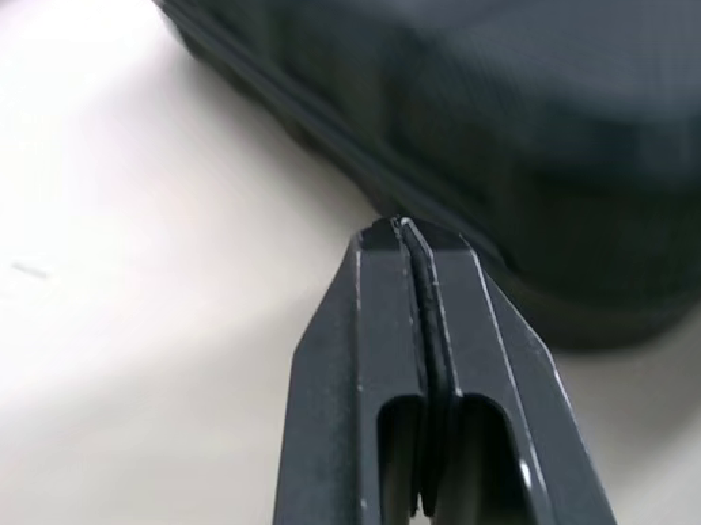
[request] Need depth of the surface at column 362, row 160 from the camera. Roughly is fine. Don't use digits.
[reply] Five inches
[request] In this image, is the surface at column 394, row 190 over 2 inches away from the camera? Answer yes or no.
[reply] Yes
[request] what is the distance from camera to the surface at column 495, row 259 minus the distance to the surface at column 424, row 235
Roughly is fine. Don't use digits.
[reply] One inch
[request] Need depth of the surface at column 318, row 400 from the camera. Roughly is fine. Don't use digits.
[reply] Two inches
